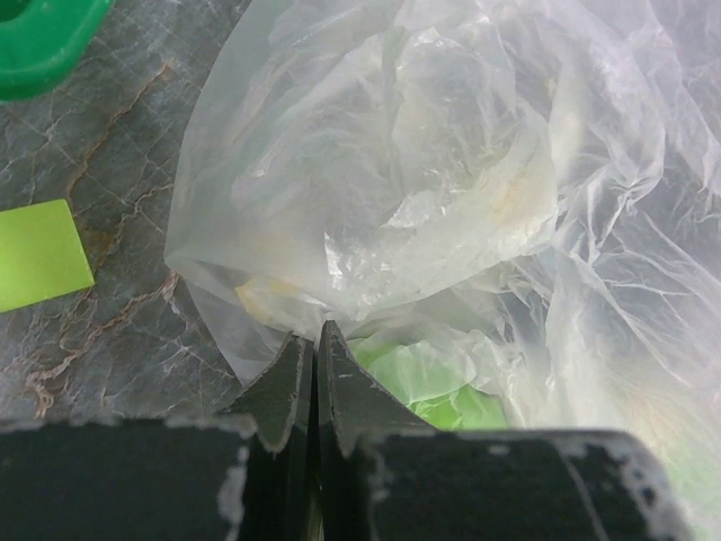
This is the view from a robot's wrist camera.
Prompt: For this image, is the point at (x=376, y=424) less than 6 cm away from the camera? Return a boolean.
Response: false

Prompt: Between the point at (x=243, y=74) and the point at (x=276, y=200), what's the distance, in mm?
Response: 50 mm

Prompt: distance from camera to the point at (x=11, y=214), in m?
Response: 0.118 m

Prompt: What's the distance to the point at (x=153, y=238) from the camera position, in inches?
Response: 6.4 in

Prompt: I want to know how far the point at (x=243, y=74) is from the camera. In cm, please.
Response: 18.5 cm

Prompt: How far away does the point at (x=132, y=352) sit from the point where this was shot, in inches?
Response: 6.2 in

